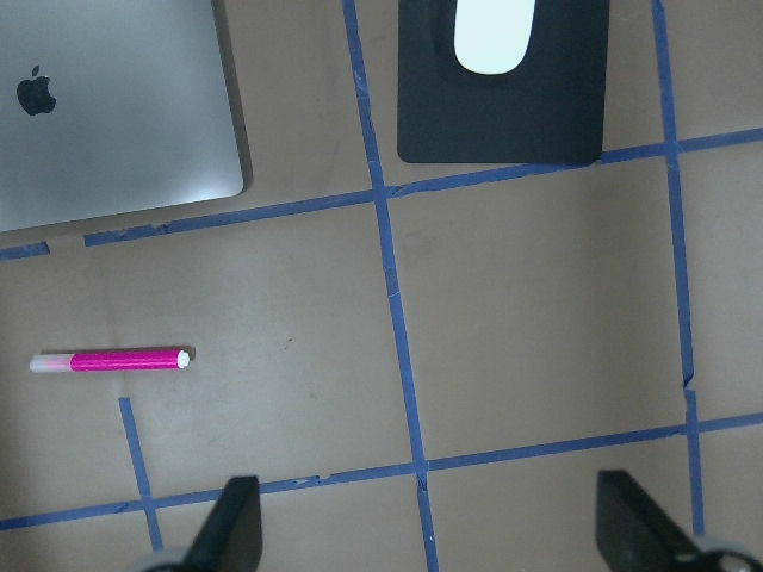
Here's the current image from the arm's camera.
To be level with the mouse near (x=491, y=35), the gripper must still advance 11 in.
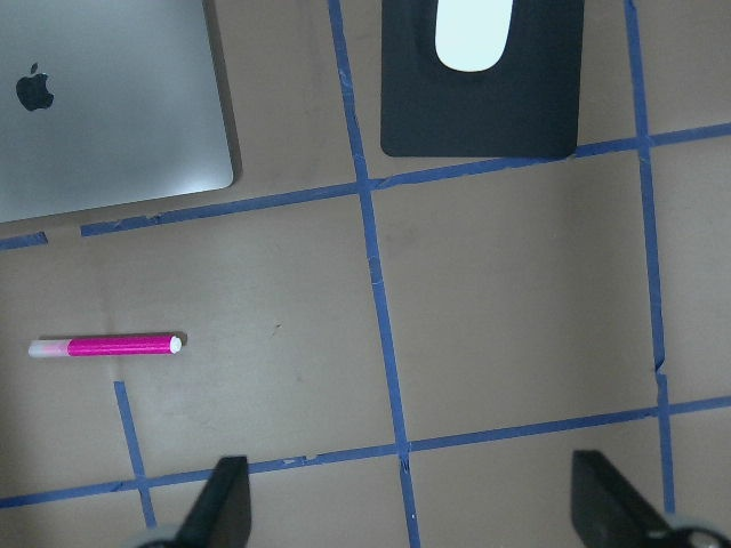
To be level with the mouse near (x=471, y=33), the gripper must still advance 11 in.
